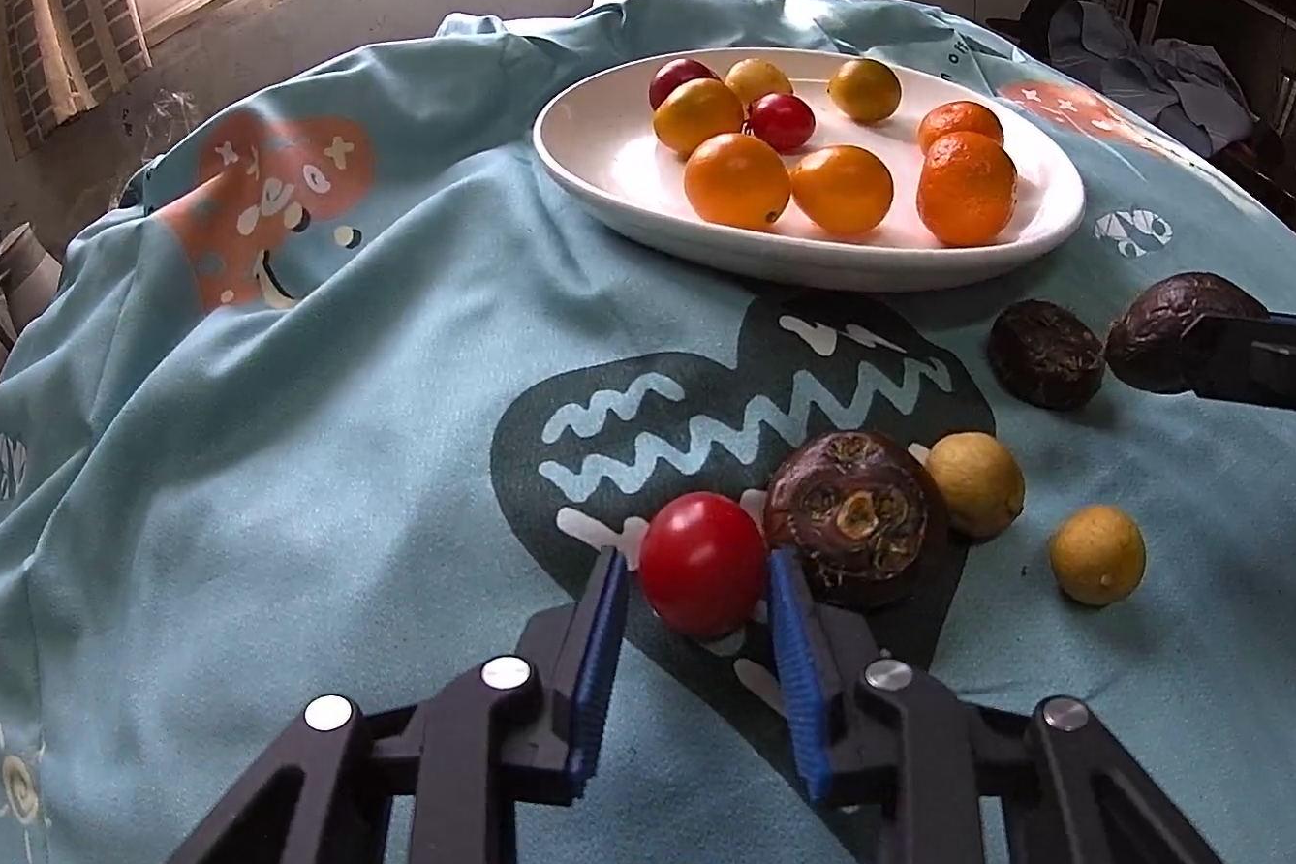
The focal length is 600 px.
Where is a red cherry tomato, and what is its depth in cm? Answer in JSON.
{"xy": [702, 560], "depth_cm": 11.5}
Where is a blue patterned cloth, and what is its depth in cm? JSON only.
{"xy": [306, 472], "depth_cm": 15.2}
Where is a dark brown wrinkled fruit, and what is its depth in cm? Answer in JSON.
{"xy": [855, 517], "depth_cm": 12.5}
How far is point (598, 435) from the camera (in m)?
0.161
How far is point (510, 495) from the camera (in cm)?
14.6
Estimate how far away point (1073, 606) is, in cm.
12.6
